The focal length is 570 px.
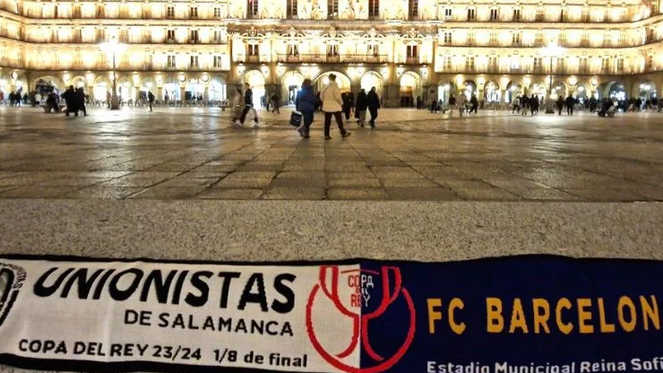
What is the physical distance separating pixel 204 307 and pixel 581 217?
4.80ft

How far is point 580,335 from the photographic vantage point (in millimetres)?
1205

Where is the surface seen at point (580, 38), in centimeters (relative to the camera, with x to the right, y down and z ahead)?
(2682, -1603, 6023)

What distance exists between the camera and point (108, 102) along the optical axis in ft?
144

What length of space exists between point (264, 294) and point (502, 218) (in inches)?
43.3

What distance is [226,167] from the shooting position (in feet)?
19.5

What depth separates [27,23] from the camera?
197 feet

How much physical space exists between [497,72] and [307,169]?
191 feet

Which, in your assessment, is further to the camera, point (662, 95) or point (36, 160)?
point (662, 95)

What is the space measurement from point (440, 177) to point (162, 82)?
60.3 m

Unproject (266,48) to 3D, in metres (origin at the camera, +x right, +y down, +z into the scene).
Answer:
(-6.17, -13.11, 53.28)

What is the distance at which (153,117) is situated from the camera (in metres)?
23.3

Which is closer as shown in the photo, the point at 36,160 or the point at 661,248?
the point at 661,248

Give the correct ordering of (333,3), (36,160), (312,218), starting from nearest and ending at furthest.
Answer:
(312,218) → (36,160) → (333,3)

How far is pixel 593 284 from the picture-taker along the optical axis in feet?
4.05

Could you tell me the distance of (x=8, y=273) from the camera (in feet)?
4.14

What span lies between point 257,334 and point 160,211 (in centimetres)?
111

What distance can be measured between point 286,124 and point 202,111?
680 inches

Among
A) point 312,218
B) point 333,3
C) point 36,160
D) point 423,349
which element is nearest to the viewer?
point 423,349

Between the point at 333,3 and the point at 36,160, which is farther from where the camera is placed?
the point at 333,3

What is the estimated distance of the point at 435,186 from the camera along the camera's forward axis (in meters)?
4.58

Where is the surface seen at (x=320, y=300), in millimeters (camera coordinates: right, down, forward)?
(-24, 241, 1219)

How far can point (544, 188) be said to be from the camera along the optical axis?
4.47 metres
